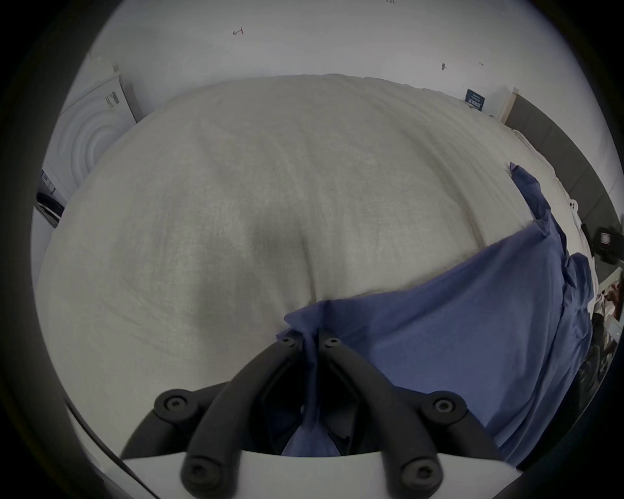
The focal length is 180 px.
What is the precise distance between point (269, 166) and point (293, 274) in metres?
0.111

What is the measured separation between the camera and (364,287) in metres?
0.109

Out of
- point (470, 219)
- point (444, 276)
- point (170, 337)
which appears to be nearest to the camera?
point (170, 337)

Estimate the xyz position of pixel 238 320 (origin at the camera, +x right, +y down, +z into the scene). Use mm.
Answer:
(-43, 41, 97)

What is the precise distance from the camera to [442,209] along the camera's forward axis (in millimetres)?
142

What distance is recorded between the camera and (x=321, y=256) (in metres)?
0.118

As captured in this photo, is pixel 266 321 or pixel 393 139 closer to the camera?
pixel 266 321

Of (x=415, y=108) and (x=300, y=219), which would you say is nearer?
(x=300, y=219)

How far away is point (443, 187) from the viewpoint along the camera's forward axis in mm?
157

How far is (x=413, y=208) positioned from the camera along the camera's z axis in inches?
5.51

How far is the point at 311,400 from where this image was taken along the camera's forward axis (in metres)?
0.078

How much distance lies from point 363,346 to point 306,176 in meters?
0.140

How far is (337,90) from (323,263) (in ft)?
1.444

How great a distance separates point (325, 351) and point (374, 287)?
0.051 metres

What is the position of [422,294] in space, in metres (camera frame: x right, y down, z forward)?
(0.074, 0.030, 0.108)

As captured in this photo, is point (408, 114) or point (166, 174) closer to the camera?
point (166, 174)

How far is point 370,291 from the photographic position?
10.8 centimetres

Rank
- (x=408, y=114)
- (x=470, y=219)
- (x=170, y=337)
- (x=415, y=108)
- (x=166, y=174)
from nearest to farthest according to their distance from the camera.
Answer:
(x=170, y=337) < (x=470, y=219) < (x=166, y=174) < (x=408, y=114) < (x=415, y=108)

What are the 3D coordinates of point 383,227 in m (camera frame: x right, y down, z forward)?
(0.053, -0.017, 0.130)

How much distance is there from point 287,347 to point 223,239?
0.284 feet

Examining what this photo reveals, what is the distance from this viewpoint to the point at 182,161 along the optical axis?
0.176 m

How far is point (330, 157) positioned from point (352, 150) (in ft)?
0.094

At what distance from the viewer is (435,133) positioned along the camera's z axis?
22.9cm
